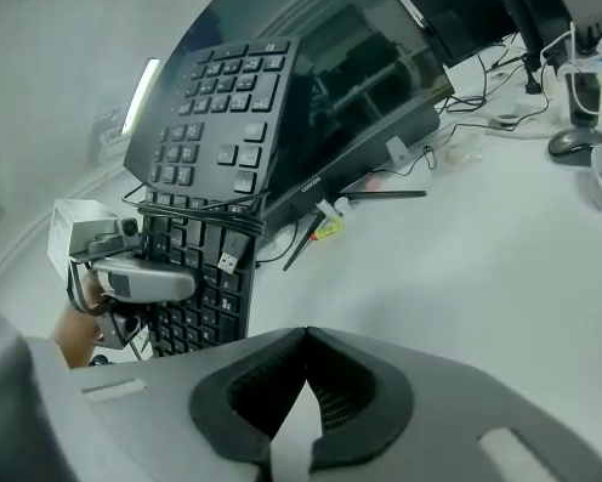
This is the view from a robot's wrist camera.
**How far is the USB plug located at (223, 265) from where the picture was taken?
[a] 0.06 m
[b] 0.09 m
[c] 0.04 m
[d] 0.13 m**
d

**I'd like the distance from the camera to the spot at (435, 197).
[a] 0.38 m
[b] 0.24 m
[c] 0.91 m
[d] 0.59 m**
b

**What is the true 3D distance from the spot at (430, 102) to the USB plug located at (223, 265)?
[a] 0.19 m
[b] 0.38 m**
b

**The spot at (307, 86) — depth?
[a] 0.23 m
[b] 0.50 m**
a

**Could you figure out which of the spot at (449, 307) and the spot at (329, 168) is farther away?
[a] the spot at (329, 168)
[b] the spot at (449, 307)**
a

